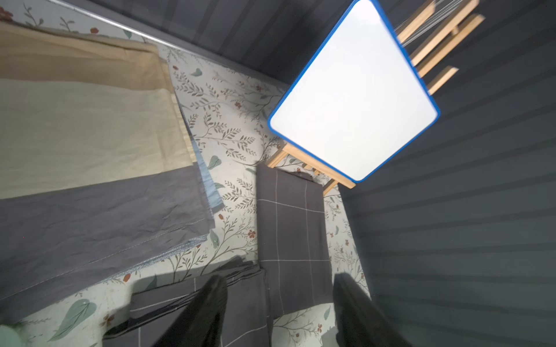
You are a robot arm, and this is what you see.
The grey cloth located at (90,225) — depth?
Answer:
198 mm
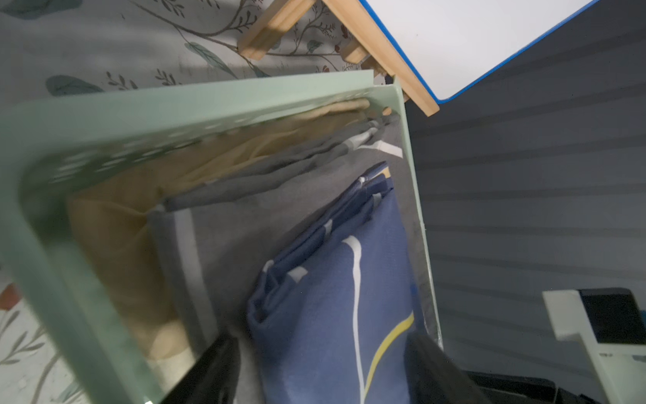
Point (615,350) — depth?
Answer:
159 mm
